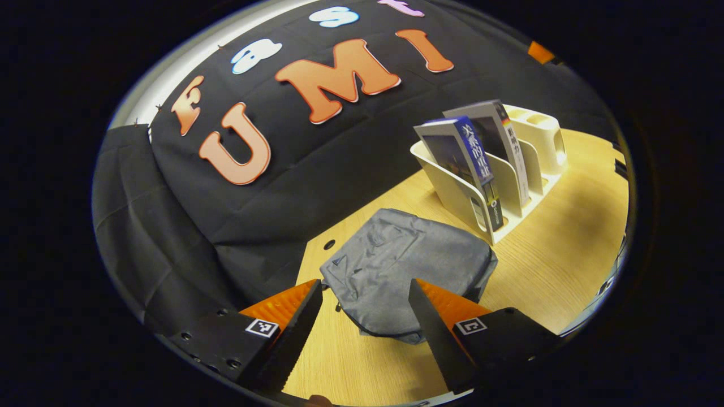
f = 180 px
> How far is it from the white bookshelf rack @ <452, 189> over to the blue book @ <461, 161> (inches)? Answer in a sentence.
The distance of the white bookshelf rack @ <452, 189> from the blue book @ <461, 161> is about 3.1in.
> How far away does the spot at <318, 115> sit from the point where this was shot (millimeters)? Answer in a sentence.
Looking through the camera, the spot at <318, 115> is about 569mm away.
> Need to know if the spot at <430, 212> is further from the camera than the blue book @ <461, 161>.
yes
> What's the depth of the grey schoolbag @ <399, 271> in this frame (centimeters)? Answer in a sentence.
The z-distance from the camera to the grey schoolbag @ <399, 271> is 34.5cm.
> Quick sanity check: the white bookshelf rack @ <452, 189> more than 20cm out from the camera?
yes
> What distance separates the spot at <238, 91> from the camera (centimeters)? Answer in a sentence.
The depth of the spot at <238, 91> is 46.5cm.
